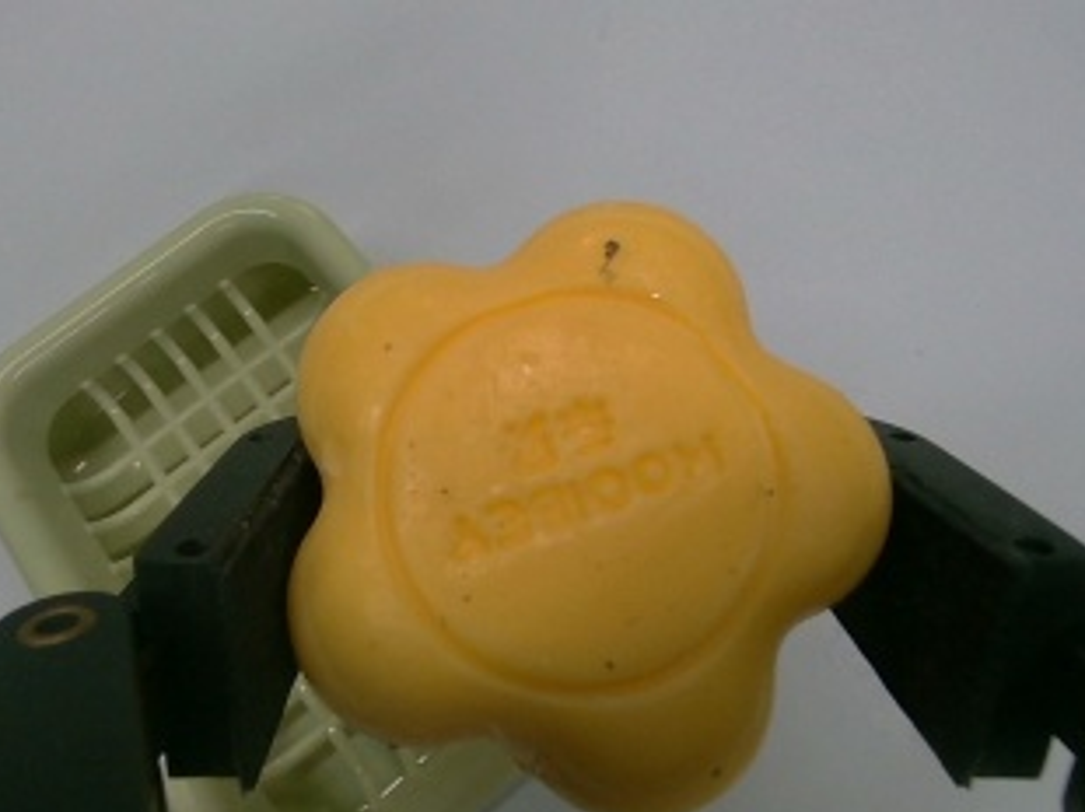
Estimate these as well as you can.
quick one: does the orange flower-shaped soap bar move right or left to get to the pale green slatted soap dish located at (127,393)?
left
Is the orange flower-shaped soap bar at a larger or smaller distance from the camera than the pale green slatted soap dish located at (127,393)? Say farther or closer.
closer
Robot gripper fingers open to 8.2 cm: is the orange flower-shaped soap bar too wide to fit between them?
no
